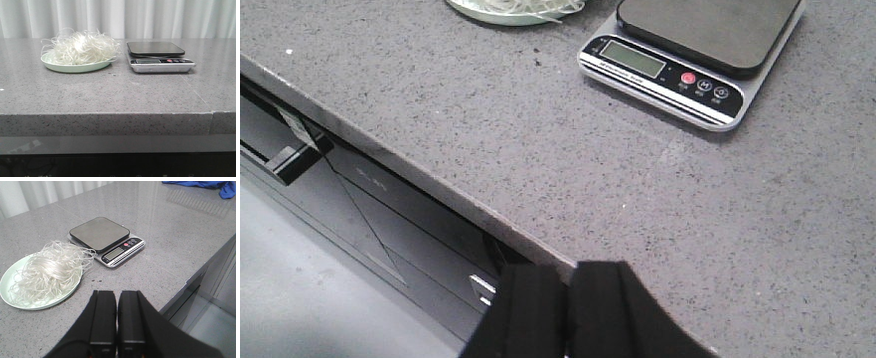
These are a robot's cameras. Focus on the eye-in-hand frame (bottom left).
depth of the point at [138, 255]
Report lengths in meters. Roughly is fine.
0.50 meters.
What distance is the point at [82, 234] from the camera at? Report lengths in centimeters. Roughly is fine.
52 centimeters.
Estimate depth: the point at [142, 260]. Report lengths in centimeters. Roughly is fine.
49 centimeters.
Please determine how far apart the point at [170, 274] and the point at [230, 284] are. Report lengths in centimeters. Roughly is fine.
97 centimeters.
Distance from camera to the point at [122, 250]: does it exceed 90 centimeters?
No.
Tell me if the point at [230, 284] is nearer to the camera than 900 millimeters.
No.
